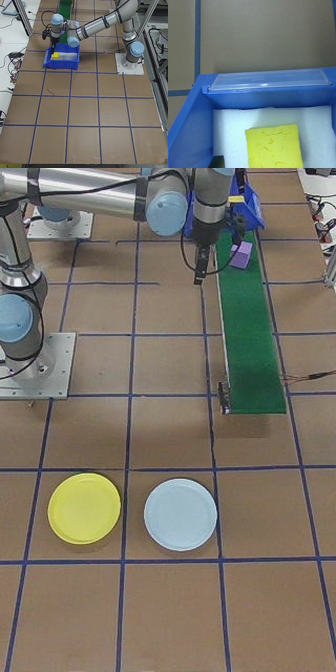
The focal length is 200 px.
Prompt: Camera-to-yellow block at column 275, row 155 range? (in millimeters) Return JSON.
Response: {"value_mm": 212}

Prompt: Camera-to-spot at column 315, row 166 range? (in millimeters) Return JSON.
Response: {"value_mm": 257}

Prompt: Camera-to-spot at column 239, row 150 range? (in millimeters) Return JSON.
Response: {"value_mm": 277}

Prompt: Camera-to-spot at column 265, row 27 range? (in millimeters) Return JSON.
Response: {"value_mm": 338}

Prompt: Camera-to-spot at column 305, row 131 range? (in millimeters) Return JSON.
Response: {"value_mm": 268}

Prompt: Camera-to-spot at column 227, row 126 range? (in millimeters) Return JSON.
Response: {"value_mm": 285}

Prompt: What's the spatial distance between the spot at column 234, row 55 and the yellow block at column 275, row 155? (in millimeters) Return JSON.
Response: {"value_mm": 187}

